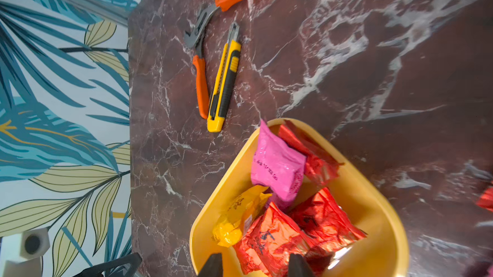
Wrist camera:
Q1. Considering only up and down in the image, which one takes the gripper toward the red tea bag at [323, 165]?
A1. up

Q2. Which way — right or left — should the gripper move to line up with the pink sachet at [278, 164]?
A2. right

Q3. From the red tea bag at [323, 165], is the gripper toward the left or right edge of the image?
A3. left

